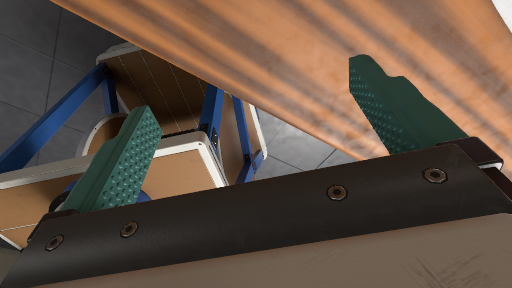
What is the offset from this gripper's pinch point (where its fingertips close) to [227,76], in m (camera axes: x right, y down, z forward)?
(-0.039, -0.077, 0.259)

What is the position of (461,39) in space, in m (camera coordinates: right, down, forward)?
(0.296, -0.150, 0.385)

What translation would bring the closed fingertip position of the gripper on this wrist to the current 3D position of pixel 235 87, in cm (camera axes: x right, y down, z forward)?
(-2.8, -6.3, 27.1)

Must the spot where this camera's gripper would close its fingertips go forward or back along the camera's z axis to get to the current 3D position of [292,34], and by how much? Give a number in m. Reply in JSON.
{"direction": "forward", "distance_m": 0.223}

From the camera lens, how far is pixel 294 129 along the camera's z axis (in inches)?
57.39

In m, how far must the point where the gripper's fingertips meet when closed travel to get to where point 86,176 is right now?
0.086

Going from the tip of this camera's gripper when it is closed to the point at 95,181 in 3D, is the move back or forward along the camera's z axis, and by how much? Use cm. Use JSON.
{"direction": "back", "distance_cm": 4.5}

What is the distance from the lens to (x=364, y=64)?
0.127m

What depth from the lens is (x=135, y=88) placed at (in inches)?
43.68

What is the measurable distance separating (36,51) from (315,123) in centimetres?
130.0

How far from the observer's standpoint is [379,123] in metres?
0.111

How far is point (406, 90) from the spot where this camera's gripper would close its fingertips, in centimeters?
7.8

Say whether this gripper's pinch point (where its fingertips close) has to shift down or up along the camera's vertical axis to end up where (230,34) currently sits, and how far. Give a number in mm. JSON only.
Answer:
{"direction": "up", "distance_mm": 125}

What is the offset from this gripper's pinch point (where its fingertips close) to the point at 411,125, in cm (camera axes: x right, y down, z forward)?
(5.6, 2.0, -6.1)

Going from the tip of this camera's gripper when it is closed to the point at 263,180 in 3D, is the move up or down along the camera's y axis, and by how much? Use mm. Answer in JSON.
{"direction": "down", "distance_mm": 35}

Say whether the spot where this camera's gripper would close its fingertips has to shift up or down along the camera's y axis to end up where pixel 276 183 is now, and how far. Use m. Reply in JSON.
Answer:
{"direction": "down", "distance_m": 0.036}

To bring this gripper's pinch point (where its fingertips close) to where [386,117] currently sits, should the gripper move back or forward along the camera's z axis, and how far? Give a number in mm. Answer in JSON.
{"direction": "back", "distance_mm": 47}

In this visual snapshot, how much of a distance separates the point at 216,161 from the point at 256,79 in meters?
0.167

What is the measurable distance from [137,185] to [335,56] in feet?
1.160

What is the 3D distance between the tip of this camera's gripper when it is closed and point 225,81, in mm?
277
